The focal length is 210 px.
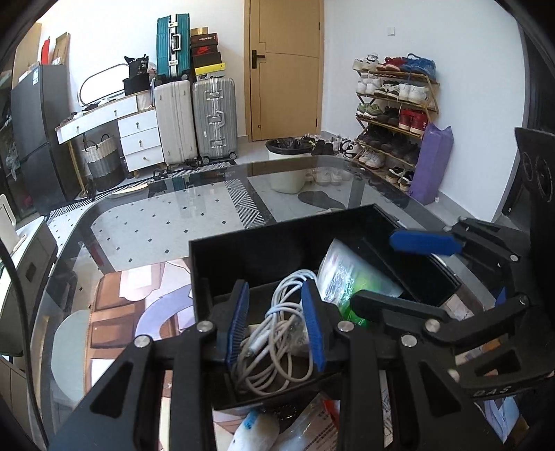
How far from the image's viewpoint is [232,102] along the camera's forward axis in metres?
1.554

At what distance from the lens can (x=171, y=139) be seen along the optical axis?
1539 millimetres

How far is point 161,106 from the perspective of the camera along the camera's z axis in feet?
4.322

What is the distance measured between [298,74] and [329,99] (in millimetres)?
474

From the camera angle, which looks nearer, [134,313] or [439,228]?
[134,313]

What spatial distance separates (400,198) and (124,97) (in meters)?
1.901

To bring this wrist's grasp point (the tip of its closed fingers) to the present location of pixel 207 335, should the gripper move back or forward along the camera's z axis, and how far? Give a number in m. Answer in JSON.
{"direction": "back", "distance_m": 0.057}

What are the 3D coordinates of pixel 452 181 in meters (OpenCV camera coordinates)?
(1.284, -0.359, 1.125)

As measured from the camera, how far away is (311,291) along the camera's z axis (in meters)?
0.106

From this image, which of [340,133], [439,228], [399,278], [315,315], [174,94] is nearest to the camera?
[315,315]

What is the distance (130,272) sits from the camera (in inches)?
8.45

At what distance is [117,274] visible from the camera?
209mm

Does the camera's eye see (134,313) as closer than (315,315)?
No

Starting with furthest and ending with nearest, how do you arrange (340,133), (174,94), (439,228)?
(340,133)
(174,94)
(439,228)

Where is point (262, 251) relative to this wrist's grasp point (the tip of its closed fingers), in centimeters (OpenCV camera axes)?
(-1.1, -1.7, 5.1)

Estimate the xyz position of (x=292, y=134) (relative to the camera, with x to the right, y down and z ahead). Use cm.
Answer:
(21.7, -123.0, 253.2)

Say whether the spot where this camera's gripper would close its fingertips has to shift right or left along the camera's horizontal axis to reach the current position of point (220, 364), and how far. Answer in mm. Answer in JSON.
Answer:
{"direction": "left", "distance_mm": 20}

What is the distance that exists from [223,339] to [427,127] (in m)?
1.535

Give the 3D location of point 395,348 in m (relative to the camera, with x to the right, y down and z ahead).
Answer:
(0.048, 0.047, 0.066)

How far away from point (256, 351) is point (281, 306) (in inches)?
1.57

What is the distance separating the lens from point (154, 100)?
1257 mm

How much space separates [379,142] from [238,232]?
5.832 ft

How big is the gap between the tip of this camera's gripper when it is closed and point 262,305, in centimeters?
6.6

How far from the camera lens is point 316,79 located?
207.0cm

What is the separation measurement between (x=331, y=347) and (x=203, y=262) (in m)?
0.124

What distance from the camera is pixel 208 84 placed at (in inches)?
53.96
